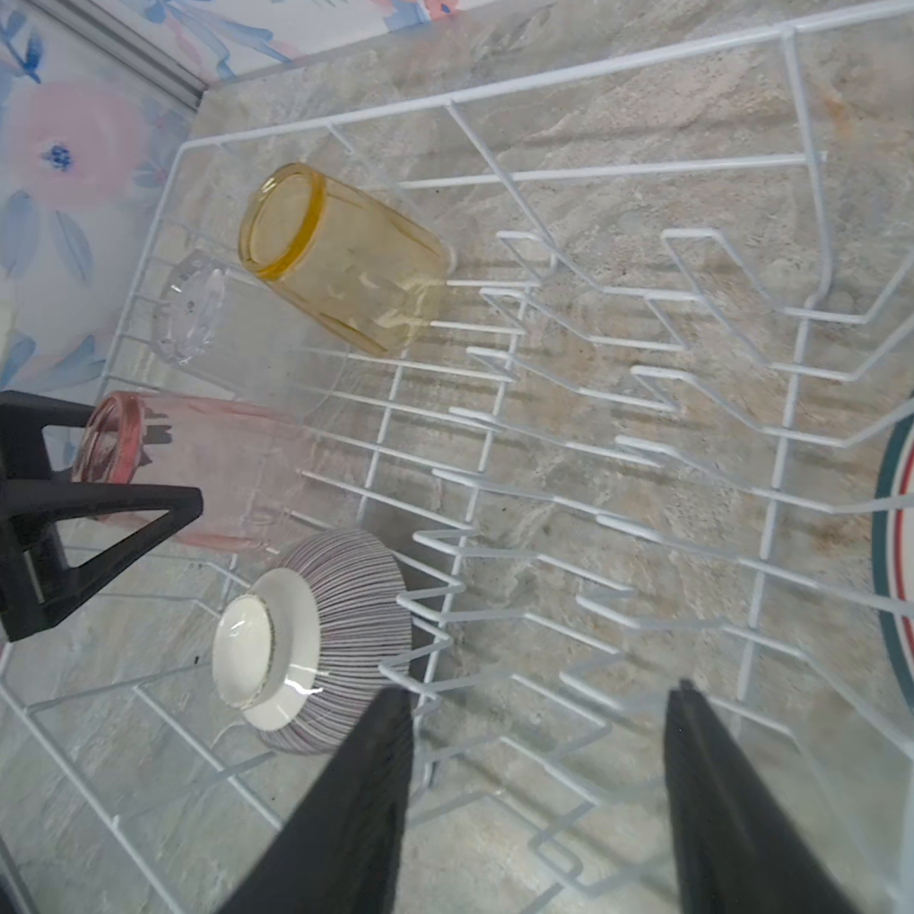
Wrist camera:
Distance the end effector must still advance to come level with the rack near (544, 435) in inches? 8.3 in
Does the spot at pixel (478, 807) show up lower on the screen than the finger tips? yes
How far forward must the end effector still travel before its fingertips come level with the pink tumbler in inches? 8.5 in
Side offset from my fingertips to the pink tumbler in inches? 7.4 in left
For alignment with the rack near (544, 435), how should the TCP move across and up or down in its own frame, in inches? 0.2 in right; 3.2 in down
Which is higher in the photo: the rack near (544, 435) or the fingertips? the rack near (544, 435)
